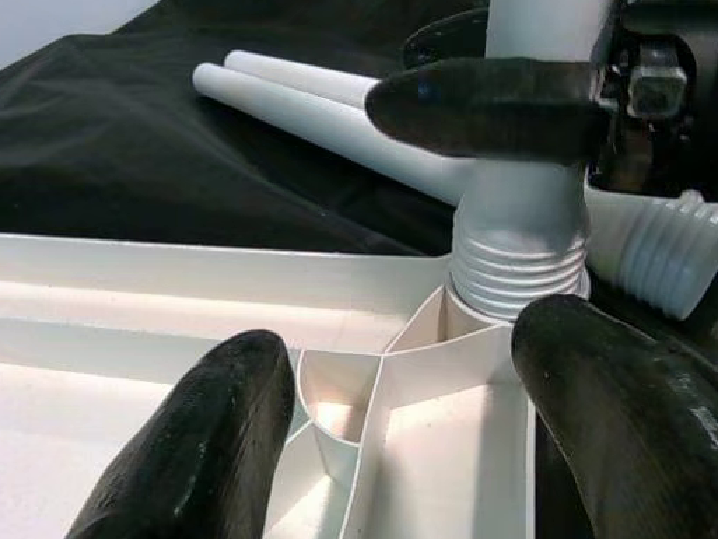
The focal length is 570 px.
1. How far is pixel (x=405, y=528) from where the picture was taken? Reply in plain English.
Estimated at 174mm.
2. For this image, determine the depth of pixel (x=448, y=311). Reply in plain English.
About 213mm from the camera.
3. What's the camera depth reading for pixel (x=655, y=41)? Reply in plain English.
Roughly 137mm from the viewpoint.
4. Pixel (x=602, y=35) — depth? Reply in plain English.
Close to 145mm.
